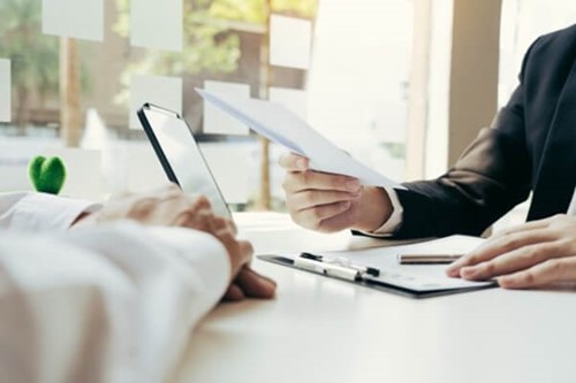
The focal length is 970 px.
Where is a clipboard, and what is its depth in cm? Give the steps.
Location: (388, 268)
Opposite edges: (257, 257), (497, 284)
Size in the image = √((497 − 257)² + (284 − 257)²) = 242 px
Actual size ≈ 25.1 cm
Depth = focal length × actual size / size in the image = 970 × 25.1 / 242 = 100.6 cm
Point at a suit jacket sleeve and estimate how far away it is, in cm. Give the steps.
Location: (475, 181)
Opposite edges: (396, 236), (535, 43)
Size in the image = √((535 − 396)² + (236 − 43)²) = 238 px
Actual size ≈ 38.8 cm
Depth = focal length × actual size / size in the image = 970 × 38.8 / 238 = 158.1 cm
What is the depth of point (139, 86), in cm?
163.3
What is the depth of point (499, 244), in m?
1.00
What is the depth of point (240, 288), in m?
0.88
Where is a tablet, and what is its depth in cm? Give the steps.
Location: (181, 154)
Opposite edges: (144, 104), (229, 217)
Size in the image = √((229 − 144)² + (217 − 104)²) = 141 px
Actual size ≈ 17.8 cm
Depth = focal length × actual size / size in the image = 970 × 17.8 / 141 = 122.5 cm
